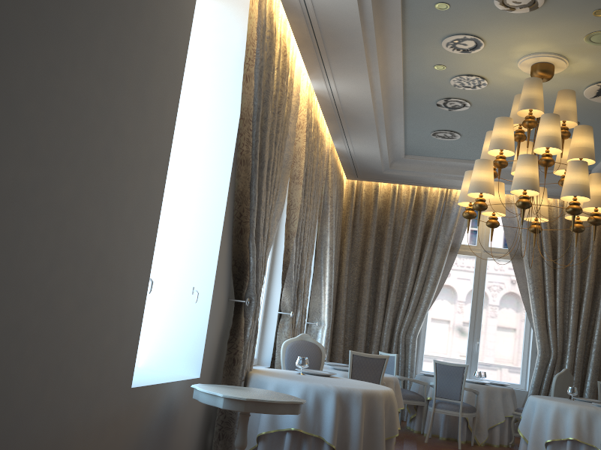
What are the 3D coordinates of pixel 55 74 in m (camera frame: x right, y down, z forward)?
(-1.07, -0.66, 2.91)

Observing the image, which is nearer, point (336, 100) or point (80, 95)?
point (80, 95)

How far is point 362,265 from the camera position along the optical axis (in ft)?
38.5

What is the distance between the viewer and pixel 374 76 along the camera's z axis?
7.36 m

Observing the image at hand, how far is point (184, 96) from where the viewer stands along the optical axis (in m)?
5.85

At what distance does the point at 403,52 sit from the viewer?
715 centimetres

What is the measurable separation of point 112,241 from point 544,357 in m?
9.03

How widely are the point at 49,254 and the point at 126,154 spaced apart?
0.86 meters

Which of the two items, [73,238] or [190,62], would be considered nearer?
[73,238]

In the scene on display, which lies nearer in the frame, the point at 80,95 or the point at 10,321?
the point at 10,321

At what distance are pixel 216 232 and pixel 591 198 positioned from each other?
3598 mm

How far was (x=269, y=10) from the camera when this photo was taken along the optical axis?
5991 mm

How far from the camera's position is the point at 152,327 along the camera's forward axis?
5524mm

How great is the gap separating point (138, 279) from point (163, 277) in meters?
1.60

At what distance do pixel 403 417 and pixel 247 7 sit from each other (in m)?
7.59

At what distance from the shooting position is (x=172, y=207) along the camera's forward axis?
18.7 ft

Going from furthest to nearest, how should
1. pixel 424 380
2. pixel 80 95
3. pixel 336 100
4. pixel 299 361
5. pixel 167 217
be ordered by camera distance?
pixel 424 380 > pixel 336 100 > pixel 299 361 > pixel 167 217 > pixel 80 95

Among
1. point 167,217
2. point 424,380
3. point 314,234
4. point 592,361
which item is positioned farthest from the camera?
point 592,361

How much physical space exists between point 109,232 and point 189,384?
199cm

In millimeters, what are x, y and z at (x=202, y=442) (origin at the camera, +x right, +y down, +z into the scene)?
(-832, 1853, 5658)

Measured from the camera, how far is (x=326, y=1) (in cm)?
574

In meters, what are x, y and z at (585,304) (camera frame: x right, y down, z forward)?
(4.72, 1.32, 10.98)

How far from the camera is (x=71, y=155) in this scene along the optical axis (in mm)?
3109
